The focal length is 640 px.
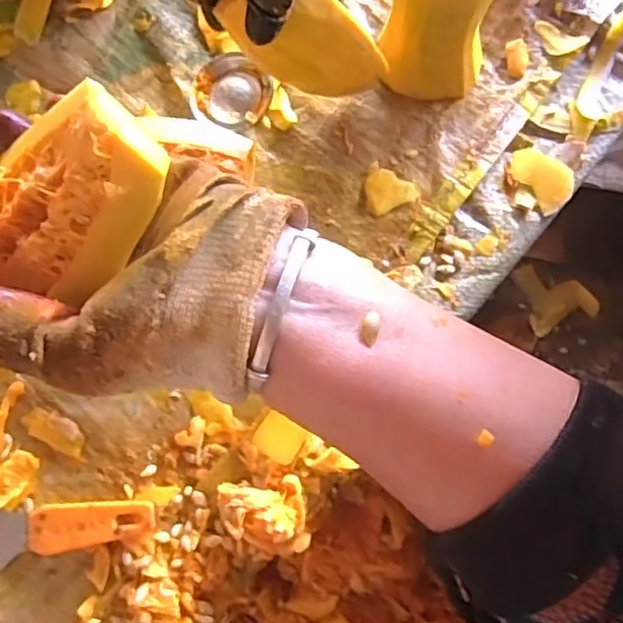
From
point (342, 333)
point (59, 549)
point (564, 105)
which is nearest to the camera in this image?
point (342, 333)

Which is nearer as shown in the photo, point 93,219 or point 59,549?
point 93,219

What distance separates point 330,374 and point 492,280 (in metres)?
0.272

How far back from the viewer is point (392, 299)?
22.7cm

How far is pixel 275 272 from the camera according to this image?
21.7 centimetres

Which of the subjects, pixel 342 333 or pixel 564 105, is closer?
pixel 342 333

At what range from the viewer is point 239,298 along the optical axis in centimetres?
20.5

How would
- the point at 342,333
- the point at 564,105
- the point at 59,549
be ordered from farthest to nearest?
the point at 564,105 → the point at 59,549 → the point at 342,333

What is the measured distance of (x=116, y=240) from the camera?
23.1 centimetres

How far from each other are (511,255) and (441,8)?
17.7 centimetres

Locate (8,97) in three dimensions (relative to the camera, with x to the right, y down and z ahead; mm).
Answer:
(-238, -171, 487)

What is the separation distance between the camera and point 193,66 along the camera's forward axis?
1.597ft

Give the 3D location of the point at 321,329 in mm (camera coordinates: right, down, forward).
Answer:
(3, 5, 215)

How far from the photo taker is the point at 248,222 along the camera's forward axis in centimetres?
21.8

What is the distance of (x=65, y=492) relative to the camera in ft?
1.400

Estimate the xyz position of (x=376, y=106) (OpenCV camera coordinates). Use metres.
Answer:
(0.050, -0.159, 0.473)

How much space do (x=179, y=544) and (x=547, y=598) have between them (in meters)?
0.259

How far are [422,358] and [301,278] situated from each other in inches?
1.93

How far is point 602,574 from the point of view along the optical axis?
21.4cm

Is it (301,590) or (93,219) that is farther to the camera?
(301,590)

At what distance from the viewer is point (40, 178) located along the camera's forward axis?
0.230 m

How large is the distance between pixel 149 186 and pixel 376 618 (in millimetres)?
396

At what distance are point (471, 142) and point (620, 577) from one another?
32.9 cm
